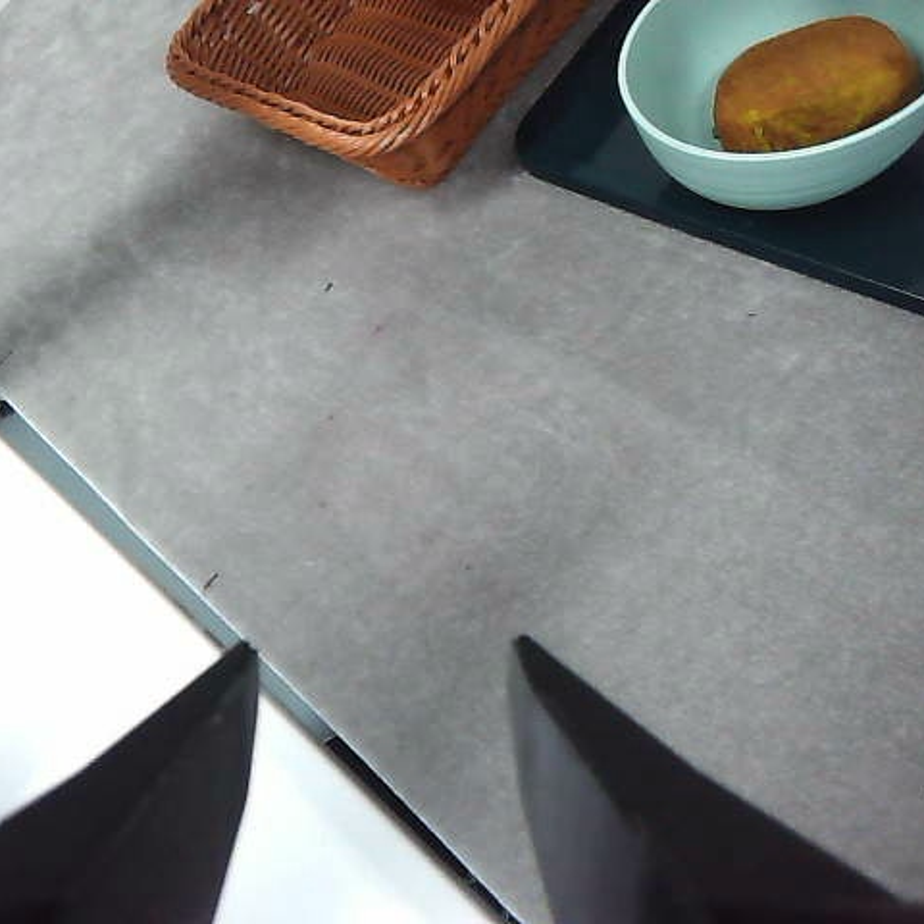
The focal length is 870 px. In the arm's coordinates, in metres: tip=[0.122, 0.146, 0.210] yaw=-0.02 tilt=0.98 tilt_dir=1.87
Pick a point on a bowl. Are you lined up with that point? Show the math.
Bowl: pixel (672, 147)
Where the gripper would land if lowered vertically: (634, 846)
Offset right in the image ≈ 0.056 m
Offset up in the image ≈ 0.226 m
Image right, in the arm's axes = (cos(yaw), sin(yaw)) = (cos(-0.02), sin(-0.02)) = (1.000, -0.020)
Image up, in the arm's axes = (-sin(yaw), cos(yaw)) = (0.020, 1.000)
Move = offset right × image right + offset up × image up = 0.056 × (1.000, -0.020) + 0.226 × (0.020, 1.000) = (0.061, 0.225) m
Target = tip + move = (0.122, 0.146) + (0.061, 0.225) = (0.183, 0.371) m
Length of the move = √(0.061² + 0.225²) = 0.233 m
Lined up (within 0.02 m)? 0.233 ≥ 0.02, so no
